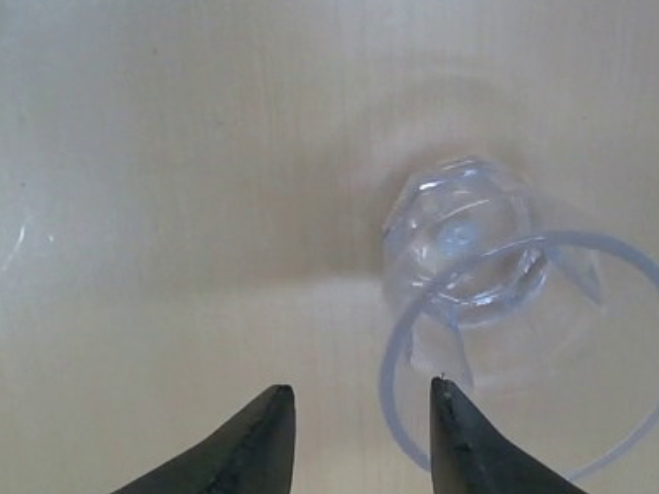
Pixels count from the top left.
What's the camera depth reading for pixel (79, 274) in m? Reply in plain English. Somewhere near 0.193 metres.
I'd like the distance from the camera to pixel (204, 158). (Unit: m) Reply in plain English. 0.185 metres.
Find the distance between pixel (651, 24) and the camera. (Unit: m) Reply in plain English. Estimated at 0.185 metres.
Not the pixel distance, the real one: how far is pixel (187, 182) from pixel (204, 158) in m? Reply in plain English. Somewhere around 0.008 metres.
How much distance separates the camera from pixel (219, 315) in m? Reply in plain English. 0.202 metres from the camera.
